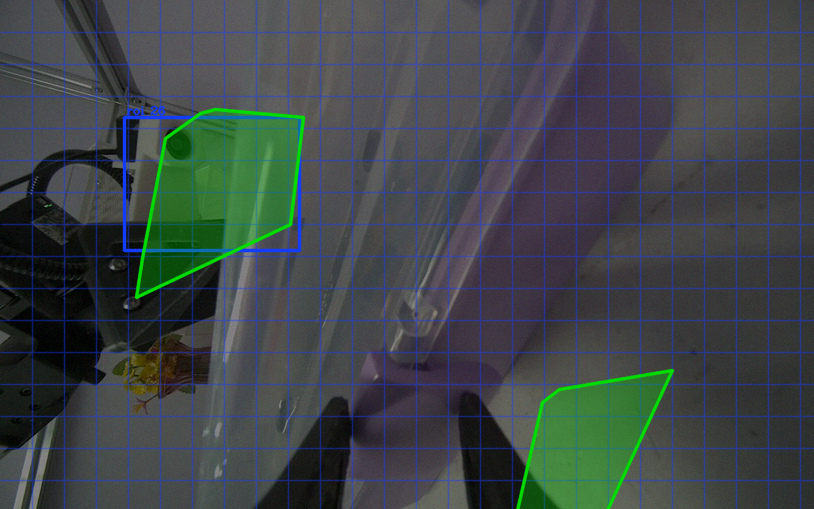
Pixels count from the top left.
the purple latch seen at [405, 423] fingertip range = 0.004 m
